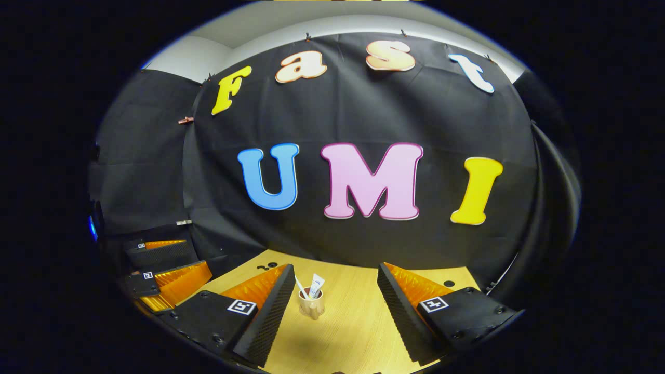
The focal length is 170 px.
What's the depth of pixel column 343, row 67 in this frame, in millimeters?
That's 491 millimeters.
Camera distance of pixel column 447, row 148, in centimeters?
Depth: 48 centimeters.
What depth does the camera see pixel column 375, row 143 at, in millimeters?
It's 554 millimeters away.
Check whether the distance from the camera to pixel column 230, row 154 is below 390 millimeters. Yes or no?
no
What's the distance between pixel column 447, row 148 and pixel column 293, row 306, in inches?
I'd say 34 inches.
